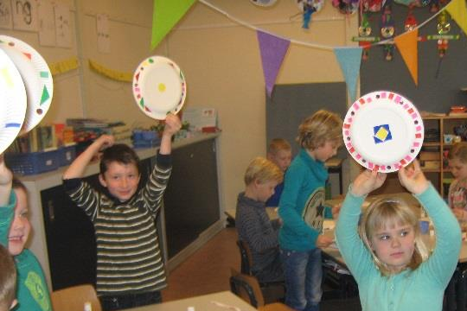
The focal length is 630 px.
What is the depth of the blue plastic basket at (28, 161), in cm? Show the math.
Opposite edges: (7, 165), (59, 160)
Actual size ≈ 31.5 cm
Apparent size = √((59 - 7)² + (165 - 160)²) = 52 px
Depth = focal length × actual size / apparent size = 630 × 31.5 / 52 = 381.6 cm
